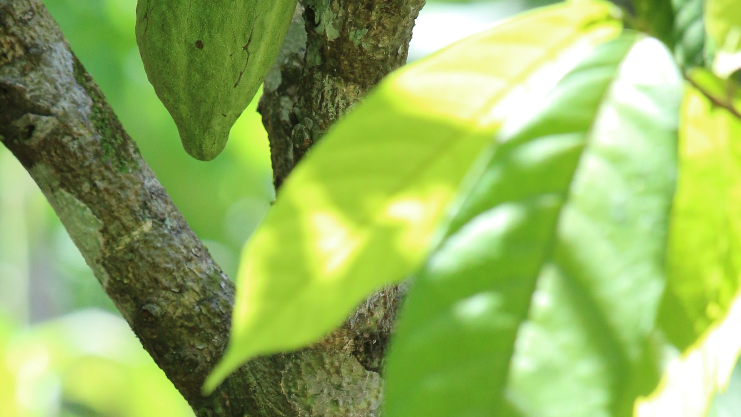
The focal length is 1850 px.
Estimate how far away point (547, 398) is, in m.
0.566
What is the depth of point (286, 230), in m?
0.582
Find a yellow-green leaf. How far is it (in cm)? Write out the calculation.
Location: (394, 176)
Edges: (209, 385), (582, 1)
Size in the image = sqrt((582 - 209)^2 + (385 - 1)^2) = 535 px
Physical size: about 17.0 cm
Distance = focal length * physical size / size in the image = 1850 * 17.0 / 535 = 58.8 cm
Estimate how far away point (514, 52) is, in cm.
61.3
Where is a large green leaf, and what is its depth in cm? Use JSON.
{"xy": [532, 313], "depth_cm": 57.2}
